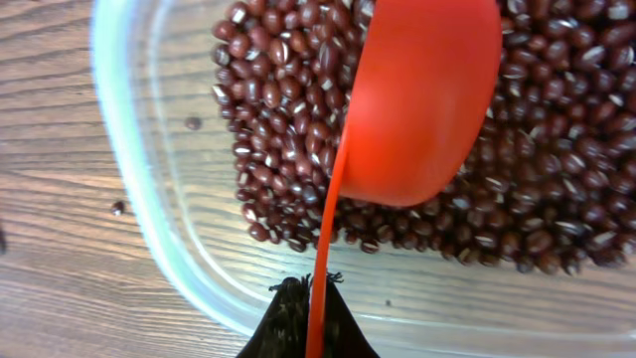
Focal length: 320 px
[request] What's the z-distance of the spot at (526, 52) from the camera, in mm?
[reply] 111 mm.
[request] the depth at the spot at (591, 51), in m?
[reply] 0.107 m.
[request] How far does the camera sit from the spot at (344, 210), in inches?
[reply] 5.5 in.
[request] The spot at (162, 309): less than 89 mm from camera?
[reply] No.
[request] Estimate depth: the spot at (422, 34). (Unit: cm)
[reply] 9.5 cm.
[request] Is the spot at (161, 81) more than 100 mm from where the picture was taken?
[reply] Yes.
